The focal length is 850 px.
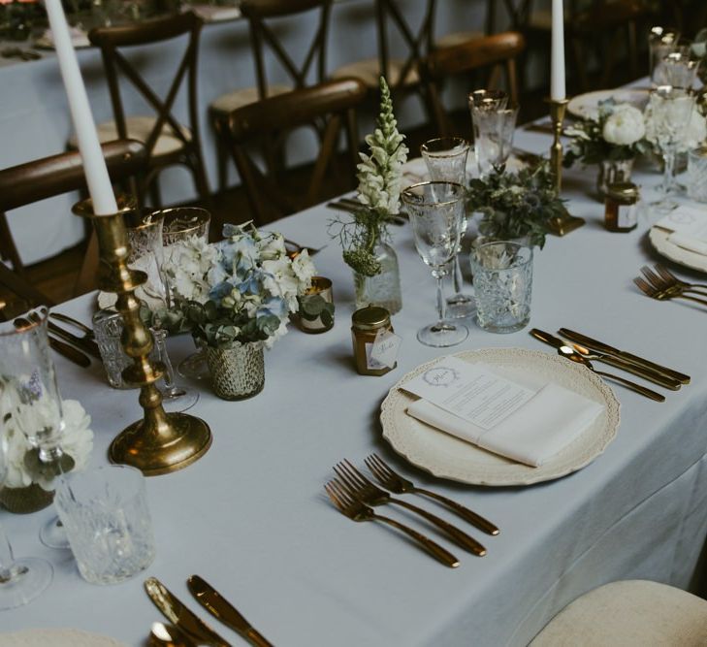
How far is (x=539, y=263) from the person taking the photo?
58.1 inches

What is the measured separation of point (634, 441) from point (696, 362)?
0.21 meters

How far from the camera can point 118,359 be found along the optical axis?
1.23 m

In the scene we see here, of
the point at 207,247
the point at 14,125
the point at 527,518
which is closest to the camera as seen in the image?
the point at 527,518

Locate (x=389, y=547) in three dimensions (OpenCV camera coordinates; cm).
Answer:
(4, 23, 88)

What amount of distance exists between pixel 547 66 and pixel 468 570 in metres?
4.76

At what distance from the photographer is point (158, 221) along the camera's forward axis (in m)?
1.15

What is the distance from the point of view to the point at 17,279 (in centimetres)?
170

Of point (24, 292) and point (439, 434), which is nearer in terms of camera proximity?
point (439, 434)

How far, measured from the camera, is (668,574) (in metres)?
1.18

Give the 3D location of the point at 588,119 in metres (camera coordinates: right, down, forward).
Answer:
(0.47, -0.41, 1.71)

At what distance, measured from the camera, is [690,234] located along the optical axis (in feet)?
4.76

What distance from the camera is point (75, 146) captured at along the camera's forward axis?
3.24 metres

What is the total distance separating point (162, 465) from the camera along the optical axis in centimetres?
104

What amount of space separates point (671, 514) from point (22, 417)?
814 mm

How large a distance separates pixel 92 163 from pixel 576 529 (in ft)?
2.11

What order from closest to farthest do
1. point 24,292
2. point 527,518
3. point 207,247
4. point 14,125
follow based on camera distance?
1. point 527,518
2. point 207,247
3. point 24,292
4. point 14,125

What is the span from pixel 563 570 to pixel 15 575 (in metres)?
0.60

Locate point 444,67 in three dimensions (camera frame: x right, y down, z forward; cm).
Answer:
(25, -70, 234)

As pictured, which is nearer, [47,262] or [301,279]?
[301,279]

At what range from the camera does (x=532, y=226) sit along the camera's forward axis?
55.8 inches

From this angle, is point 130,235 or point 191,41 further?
point 191,41

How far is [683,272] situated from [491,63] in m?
1.29
